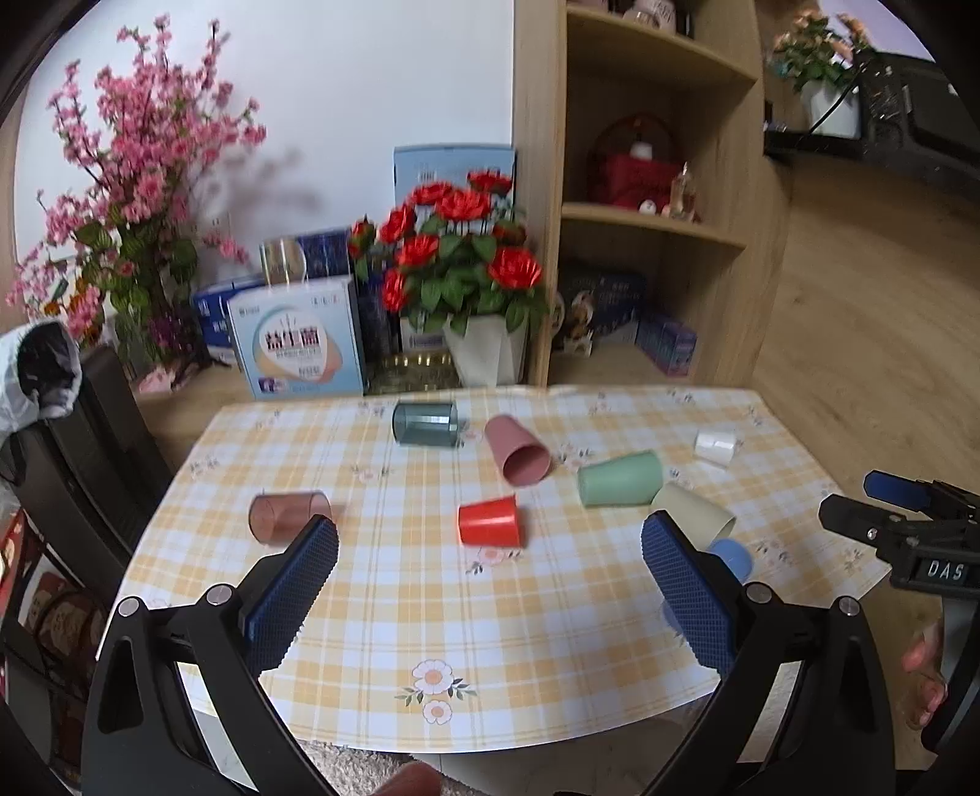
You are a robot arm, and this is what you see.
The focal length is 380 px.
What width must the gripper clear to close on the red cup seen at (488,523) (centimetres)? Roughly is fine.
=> 7 centimetres
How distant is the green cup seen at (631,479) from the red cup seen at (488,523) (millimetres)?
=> 194 millimetres
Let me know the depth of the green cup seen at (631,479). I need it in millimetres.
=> 456 millimetres
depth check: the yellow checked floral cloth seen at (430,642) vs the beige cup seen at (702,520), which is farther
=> The beige cup
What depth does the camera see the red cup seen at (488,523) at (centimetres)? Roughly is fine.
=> 41 centimetres
